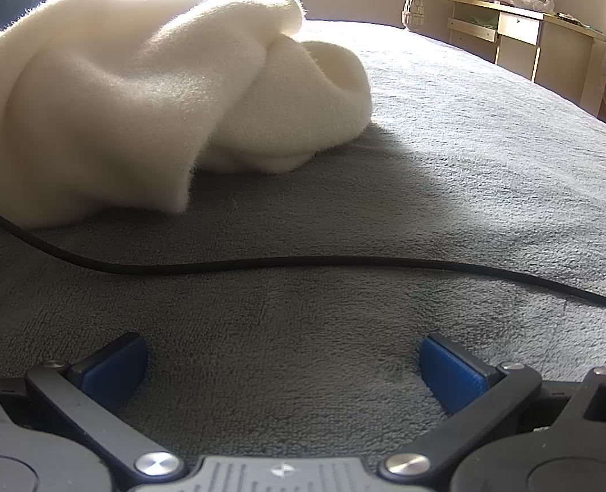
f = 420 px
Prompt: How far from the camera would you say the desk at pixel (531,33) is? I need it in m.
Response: It's roughly 1.188 metres from the lens.

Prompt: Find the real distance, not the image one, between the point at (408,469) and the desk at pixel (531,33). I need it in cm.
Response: approx 157.9 centimetres

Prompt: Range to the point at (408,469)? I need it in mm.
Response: 61 millimetres or so.

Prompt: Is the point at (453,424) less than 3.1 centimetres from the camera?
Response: No.

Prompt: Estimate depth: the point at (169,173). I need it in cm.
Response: It's roughly 16.2 centimetres from the lens.

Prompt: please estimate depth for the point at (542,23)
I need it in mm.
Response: It's about 1095 millimetres away.

